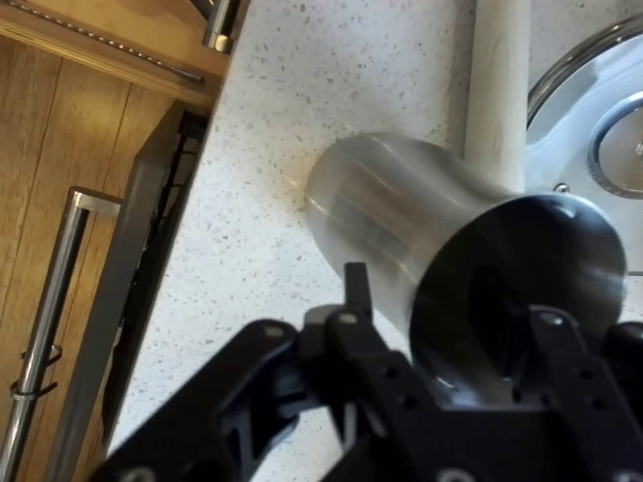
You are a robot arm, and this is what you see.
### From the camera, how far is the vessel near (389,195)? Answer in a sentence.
The camera is 19.7 centimetres from the vessel near (389,195).

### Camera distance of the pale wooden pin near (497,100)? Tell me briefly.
27.3 centimetres.

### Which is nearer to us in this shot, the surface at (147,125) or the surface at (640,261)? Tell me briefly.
The surface at (640,261), I think.

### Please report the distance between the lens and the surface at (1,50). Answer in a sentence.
It's about 100.6 centimetres away.

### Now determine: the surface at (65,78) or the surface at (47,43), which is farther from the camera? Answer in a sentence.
The surface at (65,78) is farther.

